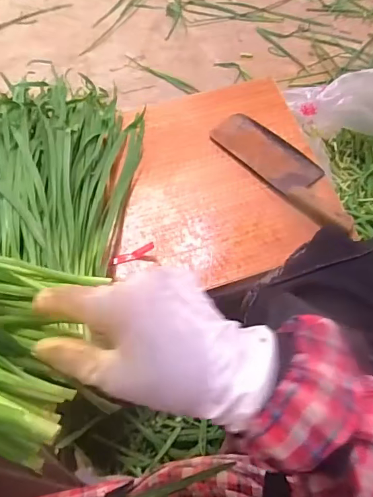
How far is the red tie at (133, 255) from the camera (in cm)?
63.3
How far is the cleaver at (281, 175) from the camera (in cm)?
69.9
